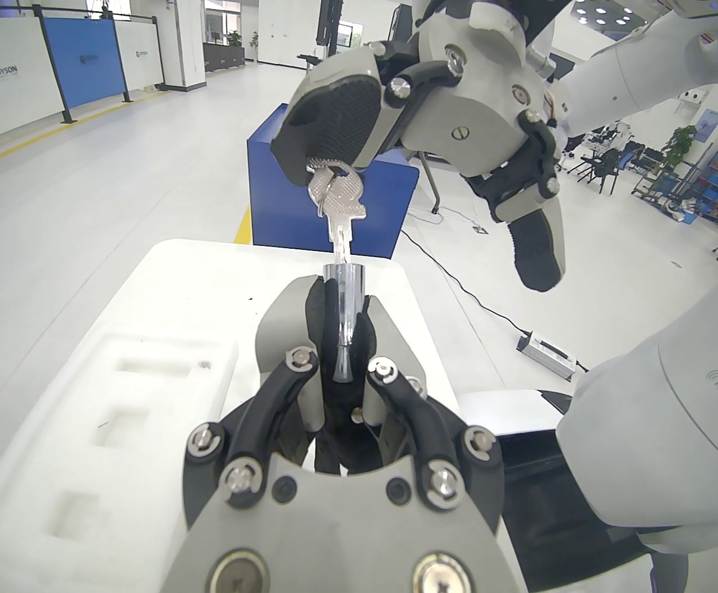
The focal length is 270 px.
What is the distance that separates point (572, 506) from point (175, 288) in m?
0.97

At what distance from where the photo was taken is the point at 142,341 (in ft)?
1.27

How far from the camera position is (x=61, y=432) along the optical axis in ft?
0.92

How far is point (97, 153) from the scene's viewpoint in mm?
2310

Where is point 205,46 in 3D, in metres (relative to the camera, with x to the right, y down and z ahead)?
(-2.972, -5.471, 5.361)

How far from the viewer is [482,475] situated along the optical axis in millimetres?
62

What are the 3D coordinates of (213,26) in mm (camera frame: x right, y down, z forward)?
(-2738, -5758, 5175)

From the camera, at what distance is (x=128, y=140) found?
2.61 m

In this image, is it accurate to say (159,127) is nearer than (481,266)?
No

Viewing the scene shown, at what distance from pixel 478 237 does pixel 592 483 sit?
233.2cm

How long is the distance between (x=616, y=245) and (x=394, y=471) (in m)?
4.02

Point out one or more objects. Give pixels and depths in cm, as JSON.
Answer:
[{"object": "blue box", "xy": [280, 185], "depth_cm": 64.1}, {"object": "chrome cylinder", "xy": [342, 315], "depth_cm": 11.0}, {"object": "silver key", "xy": [339, 205], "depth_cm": 13.4}, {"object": "white foam tray", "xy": [111, 392], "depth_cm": 32.5}]

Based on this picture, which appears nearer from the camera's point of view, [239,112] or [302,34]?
[239,112]

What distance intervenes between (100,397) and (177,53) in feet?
21.45

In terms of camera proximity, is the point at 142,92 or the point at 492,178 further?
the point at 142,92

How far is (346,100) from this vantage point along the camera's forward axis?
10.5 centimetres

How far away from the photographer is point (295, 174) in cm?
13.9

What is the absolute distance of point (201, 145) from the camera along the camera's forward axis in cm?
277.8
